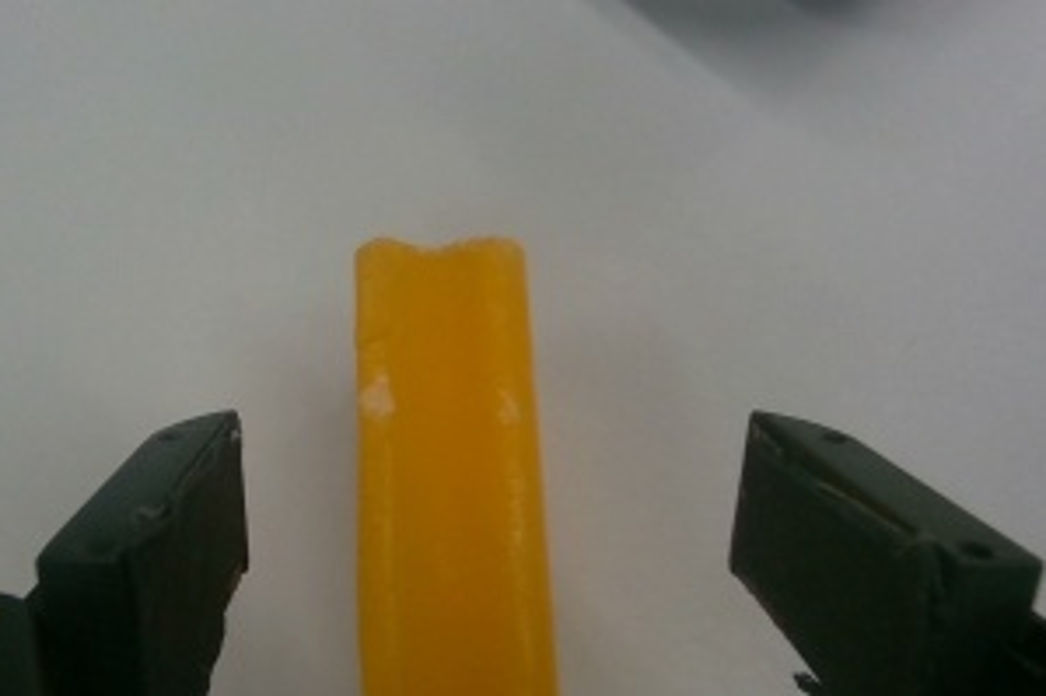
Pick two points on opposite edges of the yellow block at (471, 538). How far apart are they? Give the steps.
True span ≈ 2.8 cm
Edge pixels: (359, 542), (545, 536)
Apparent span = √((545 − 359)² + (542 − 536)²) = 186 px
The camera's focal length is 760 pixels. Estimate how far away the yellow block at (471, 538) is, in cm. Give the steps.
Distance = focal length × true span / apparent span = 760 × 2.8 / 186 = 11.4 cm
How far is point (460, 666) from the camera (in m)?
0.11
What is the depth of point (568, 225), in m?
0.20
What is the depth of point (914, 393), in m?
0.18
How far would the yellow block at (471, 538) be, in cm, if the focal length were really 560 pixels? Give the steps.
Distance = focal length × true span / apparent span = 560 × 2.8 / 186 = 8.4 cm
